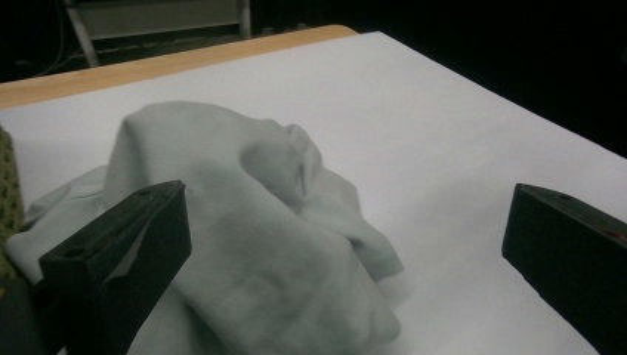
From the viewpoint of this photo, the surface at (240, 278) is 139 mm away.
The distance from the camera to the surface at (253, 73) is 429 mm.
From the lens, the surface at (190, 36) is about 1585 mm away.
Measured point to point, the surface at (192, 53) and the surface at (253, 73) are 125 mm apart.
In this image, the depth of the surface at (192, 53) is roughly 483 mm.
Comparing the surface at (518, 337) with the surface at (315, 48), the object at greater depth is the surface at (315, 48).
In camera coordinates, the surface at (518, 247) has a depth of 82 mm.
